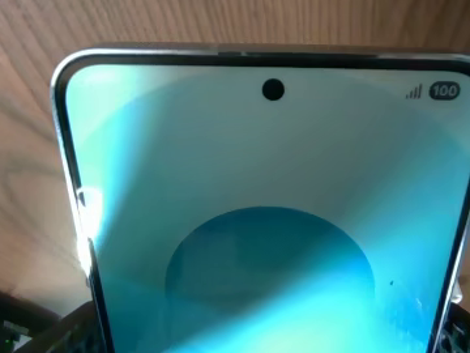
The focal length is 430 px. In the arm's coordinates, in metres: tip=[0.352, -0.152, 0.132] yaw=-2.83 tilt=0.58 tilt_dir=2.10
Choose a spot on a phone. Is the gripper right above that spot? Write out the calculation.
Phone: pixel (274, 170)
Going straight down, the gripper lands at: (260, 328)
Offset right in the picture ≈ 0.004 m
Offset up in the picture ≈ 0.039 m
Picture right, in the arm's axes = (cos(yaw), sin(yaw)) = (cos(-2.83), sin(-2.83)) = (-0.952, -0.307)
Picture up, in the arm's axes = (-sin(yaw), cos(yaw)) = (0.307, -0.952)
Move = offset right × picture right + offset up × picture up = 0.004 × (-0.952, -0.307) + 0.039 × (0.307, -0.952) = (0.008, -0.038) m
Target = tip + move = (0.352, -0.152) + (0.008, -0.038) = (0.360, -0.190) m
Distance to move = √(0.008² + (-0.038)²) = 0.039 m
Lined up (within 0.02 m)? 0.039 ≥ 0.02, so no
